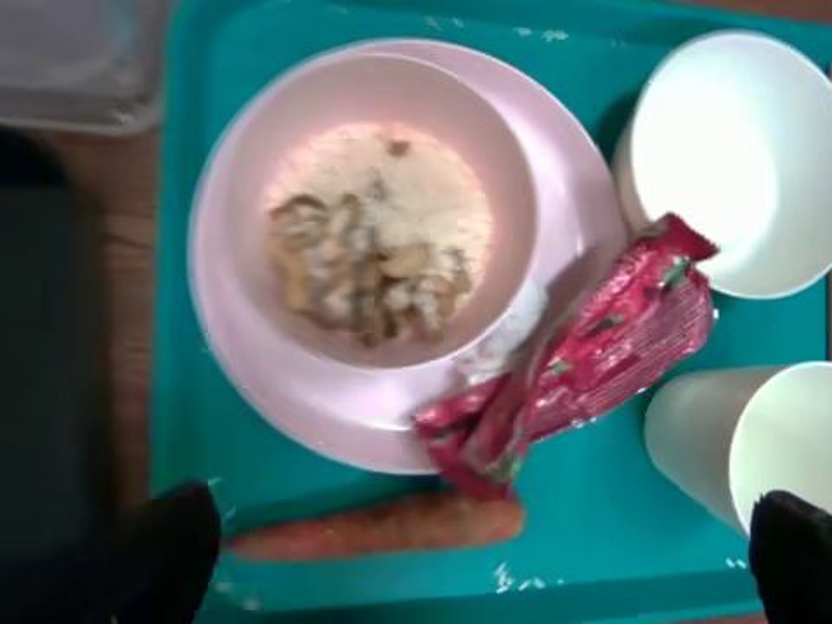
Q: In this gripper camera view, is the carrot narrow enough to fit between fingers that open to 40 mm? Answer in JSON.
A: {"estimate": true}
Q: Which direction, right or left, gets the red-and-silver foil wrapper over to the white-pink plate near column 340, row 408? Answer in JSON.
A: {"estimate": "left"}
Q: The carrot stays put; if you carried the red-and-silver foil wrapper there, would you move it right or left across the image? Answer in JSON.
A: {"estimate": "left"}
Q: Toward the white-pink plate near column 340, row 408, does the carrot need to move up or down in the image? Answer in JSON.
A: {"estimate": "up"}
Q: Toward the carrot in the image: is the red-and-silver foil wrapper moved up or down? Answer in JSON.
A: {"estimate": "down"}
